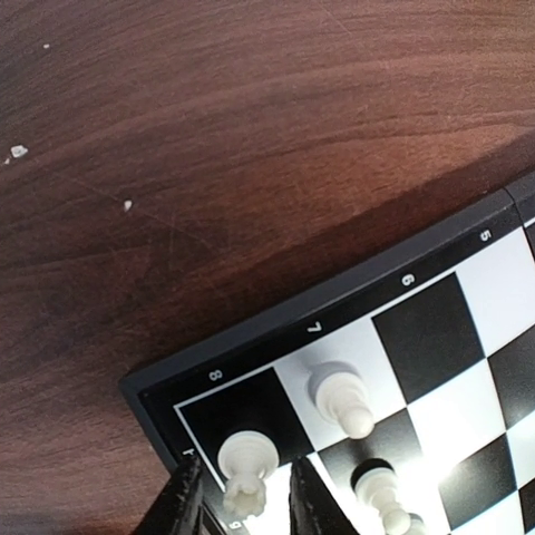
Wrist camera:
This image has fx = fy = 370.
1. Determine if the board at x=459, y=326 is positioned left of the end effector. (yes/no)
no
2. In this wrist-cam shot, should you move up or down to point straight at the board at x=459, y=326?
up
3. How much farther forward along the approach axis is the board at x=459, y=326 than the fingertips in centimetres? A rough figure will do. Write numbers in words.
three centimetres
